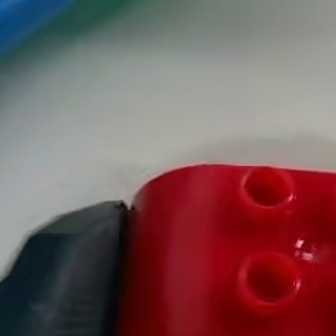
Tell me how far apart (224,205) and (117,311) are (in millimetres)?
25

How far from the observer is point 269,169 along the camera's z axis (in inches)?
3.52

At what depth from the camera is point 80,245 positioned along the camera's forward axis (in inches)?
3.11

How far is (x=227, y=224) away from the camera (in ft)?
0.282

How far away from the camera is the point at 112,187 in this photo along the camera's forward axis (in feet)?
0.365

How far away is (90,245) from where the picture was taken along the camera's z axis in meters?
0.082

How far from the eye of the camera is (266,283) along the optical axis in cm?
8.0

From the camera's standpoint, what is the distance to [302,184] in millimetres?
89

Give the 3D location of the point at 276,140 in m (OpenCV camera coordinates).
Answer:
(0.024, -0.006, 0.117)

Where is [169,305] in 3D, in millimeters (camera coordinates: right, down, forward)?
(0, 21, 82)

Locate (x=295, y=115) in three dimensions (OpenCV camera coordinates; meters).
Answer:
(0.029, -0.012, 0.121)

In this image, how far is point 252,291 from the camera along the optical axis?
0.079 meters

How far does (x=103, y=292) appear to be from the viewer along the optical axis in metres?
0.084
